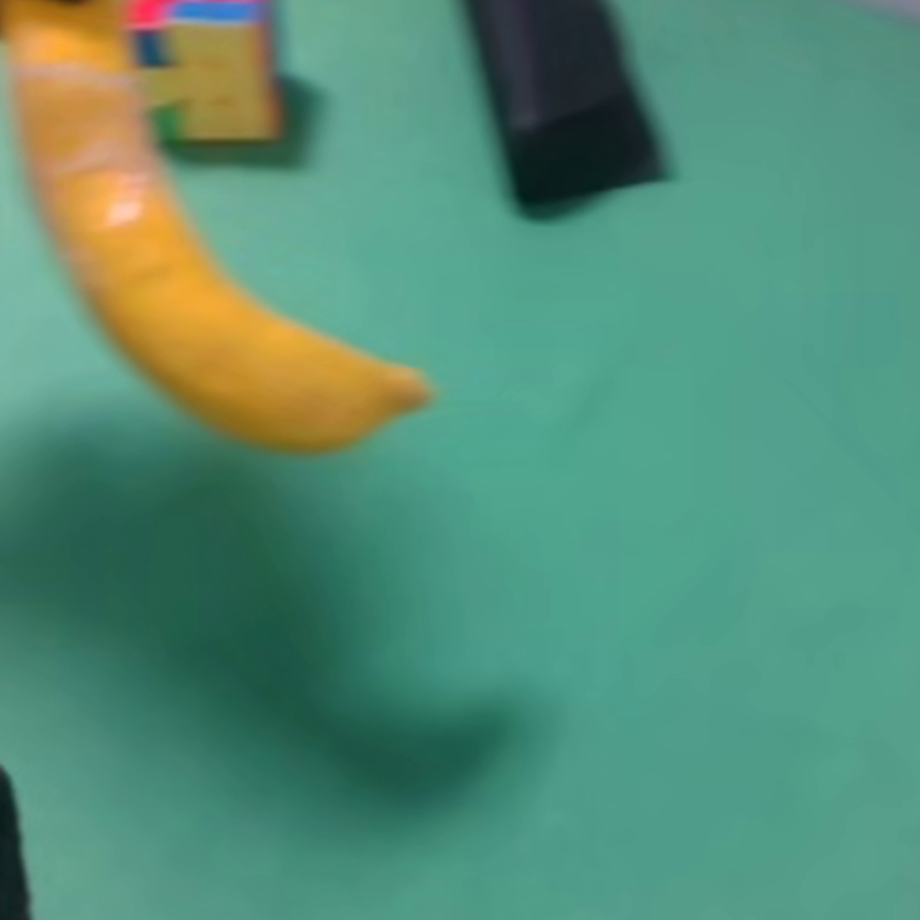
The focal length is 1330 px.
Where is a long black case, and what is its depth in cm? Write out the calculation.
Pixel: (556, 66)
Endpoints: (486, 83), (622, 48)
Span in the image = sqrt((622 - 486)**2 + (83 - 48)**2) = 140 px
Actual span ~ 5.9 cm
Depth = focal length * actual span / span in the image = 1330 * 5.9 / 140 = 56.1 cm
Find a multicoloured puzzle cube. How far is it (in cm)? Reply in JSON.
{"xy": [209, 45], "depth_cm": 56.2}
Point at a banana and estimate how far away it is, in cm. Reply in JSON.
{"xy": [152, 275], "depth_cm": 32.7}
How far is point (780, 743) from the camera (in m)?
0.395
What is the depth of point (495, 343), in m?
0.505
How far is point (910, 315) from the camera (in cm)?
51.4
